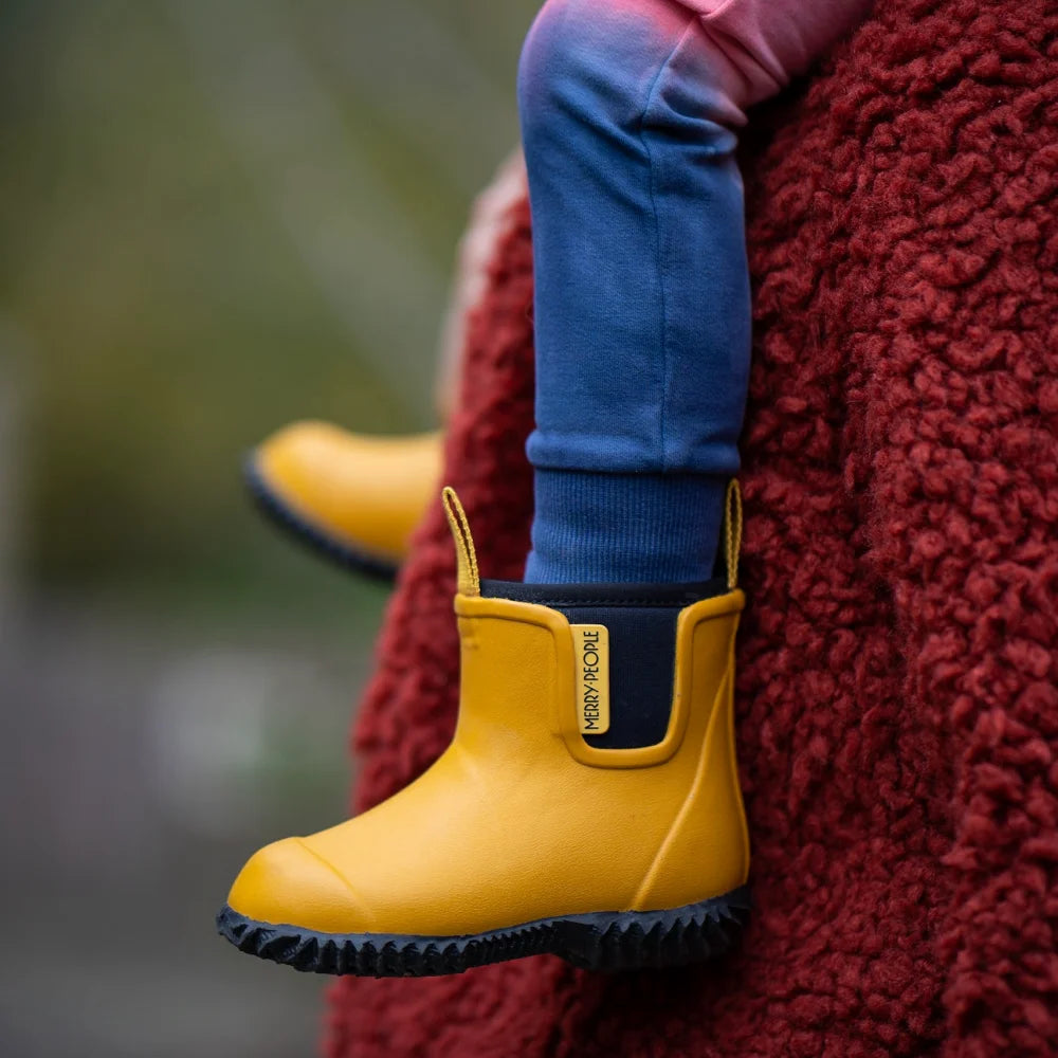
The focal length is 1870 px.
Tell me the distance from the camera to the yellow pull tab loop at pixel (733, 531).
[1] 63.2 centimeters
[2] 134.9 centimeters
Answer: 1
Give the true size of the yellow pull tab loop at pixel (733, 531) along its longest axis.
[1] 3.8 centimeters
[2] 1.8 centimeters
[3] 2.7 centimeters
Answer: 1
Next: overall length of the black rubber sole at pixel (500, 946).
[1] 16.4 centimeters
[2] 9.5 centimeters
Answer: 1
Looking at this picture, how long is the boot heel at pixel (655, 934)?
[1] 3.3 centimeters
[2] 6.4 centimeters
Answer: 2
